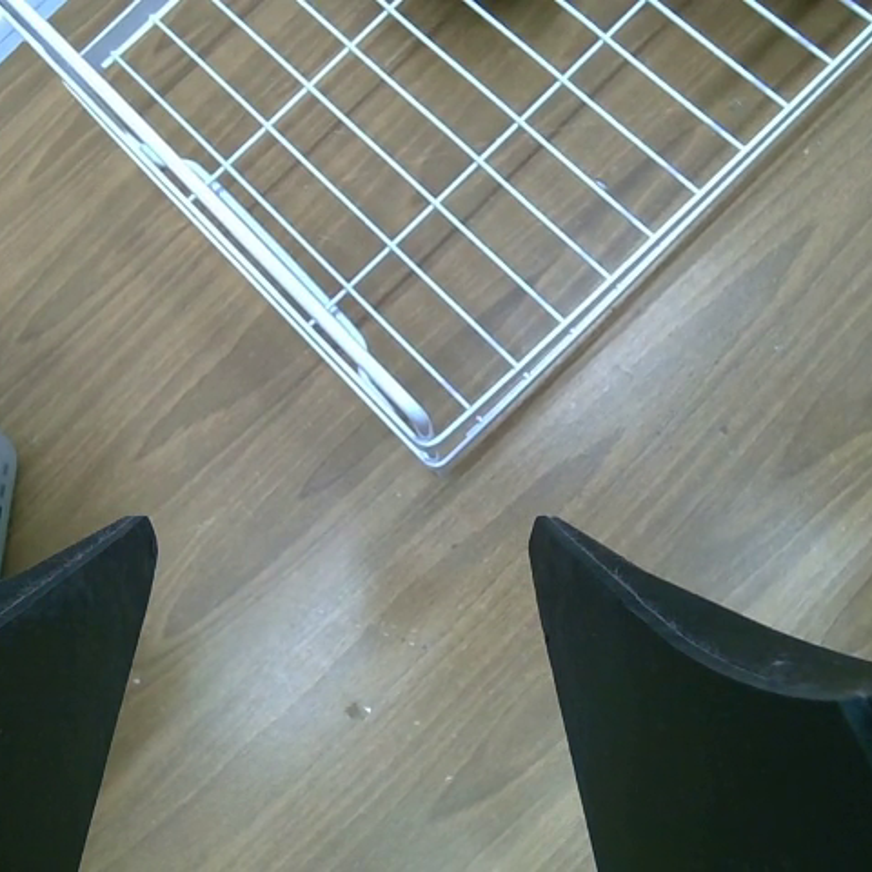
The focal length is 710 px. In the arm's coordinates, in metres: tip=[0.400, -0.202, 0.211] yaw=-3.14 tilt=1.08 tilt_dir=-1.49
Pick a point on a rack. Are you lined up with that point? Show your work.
Rack: pixel (444, 180)
Spot straight below the gripper: (411, 563)
Gap right in the picture ≈ 0.019 m
Gap up in the picture ≈ 0.190 m
Picture right, in the arm's axes = (cos(yaw), sin(yaw)) = (cos(-3.14), sin(-3.14)) = (-1.000, -0.002)
Picture up, in the arm's axes = (-sin(yaw), cos(yaw)) = (0.002, -1.000)
Move = gap right · picture right + gap up · picture up = 0.019 · (-1.000, -0.002) + 0.190 · (0.002, -1.000) = (-0.019, -0.190) m
Goal = tip + move = (0.400, -0.202) + (-0.019, -0.190) = (0.381, -0.392) m
Distance to move = √((-0.019)² + (-0.190)²) = 0.191 m
Lined up (within 0.02 m)? 0.191 ≥ 0.02, so no
